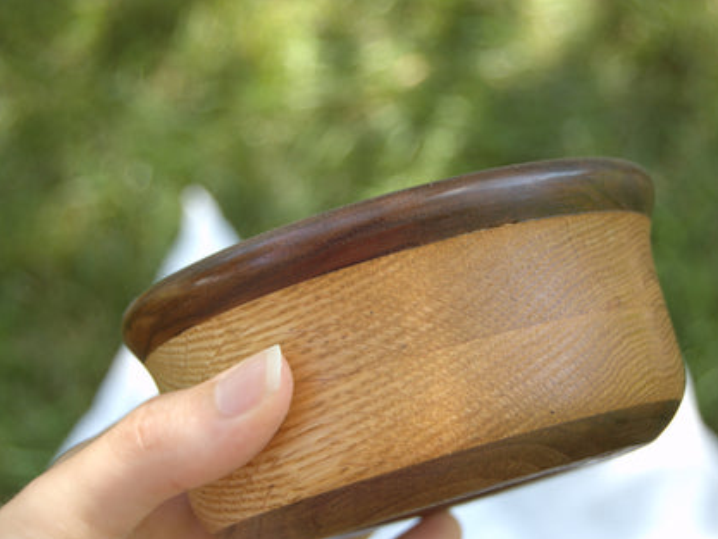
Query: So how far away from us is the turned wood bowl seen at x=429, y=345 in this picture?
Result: 28.5 cm
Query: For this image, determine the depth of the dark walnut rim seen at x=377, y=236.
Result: 28.2 cm
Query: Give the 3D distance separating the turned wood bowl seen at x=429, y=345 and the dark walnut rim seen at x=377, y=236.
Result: 2.6 cm
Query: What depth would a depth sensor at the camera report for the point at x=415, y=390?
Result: 28.6 cm
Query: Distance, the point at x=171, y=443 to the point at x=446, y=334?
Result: 7.1 cm
